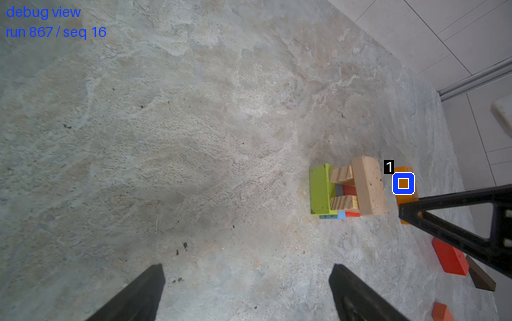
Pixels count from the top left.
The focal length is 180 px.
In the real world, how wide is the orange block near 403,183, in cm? 2.3 cm
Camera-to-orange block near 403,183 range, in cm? 19.7 cm
